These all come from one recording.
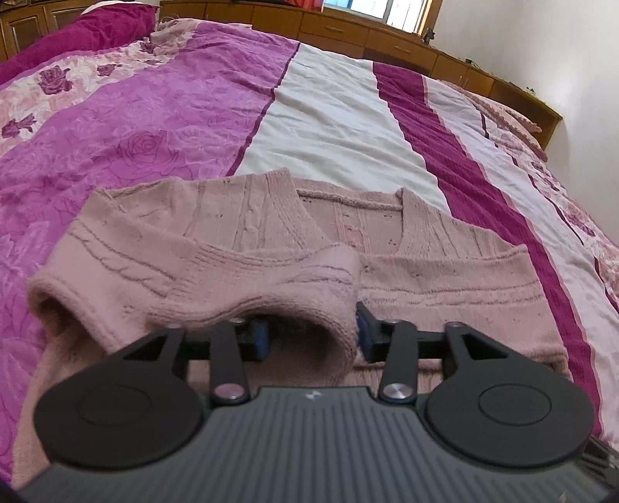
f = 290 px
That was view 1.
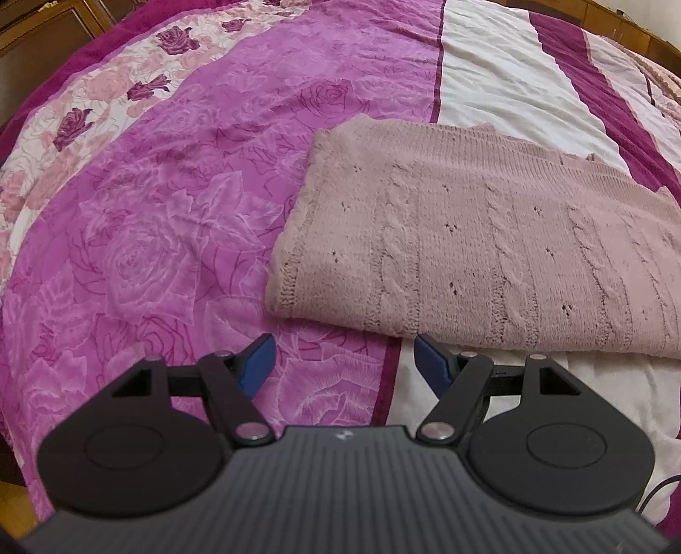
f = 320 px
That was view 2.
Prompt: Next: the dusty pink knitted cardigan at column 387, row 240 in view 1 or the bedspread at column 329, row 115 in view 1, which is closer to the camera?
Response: Pretty sure it's the dusty pink knitted cardigan.

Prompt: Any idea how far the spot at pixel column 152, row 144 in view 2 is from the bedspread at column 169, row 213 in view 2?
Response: Roughly 15.2 cm.

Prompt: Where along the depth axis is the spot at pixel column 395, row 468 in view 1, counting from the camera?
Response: Estimated at 3.7 cm.

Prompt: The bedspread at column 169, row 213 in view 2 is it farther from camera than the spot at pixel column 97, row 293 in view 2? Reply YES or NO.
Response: YES

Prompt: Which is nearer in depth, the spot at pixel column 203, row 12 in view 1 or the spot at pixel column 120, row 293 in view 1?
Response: The spot at pixel column 120, row 293 in view 1 is nearer.

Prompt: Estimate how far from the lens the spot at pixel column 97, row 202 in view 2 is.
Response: The spot at pixel column 97, row 202 in view 2 sits about 26.1 cm away.

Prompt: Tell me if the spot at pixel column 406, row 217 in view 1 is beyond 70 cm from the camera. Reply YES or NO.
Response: NO

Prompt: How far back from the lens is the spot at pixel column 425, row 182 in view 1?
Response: Roughly 41.0 cm from the viewpoint.

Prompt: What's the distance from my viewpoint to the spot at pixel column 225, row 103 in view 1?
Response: Approximately 49.2 cm.

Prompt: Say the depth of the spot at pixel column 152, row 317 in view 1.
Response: I'd say 15.1 cm.

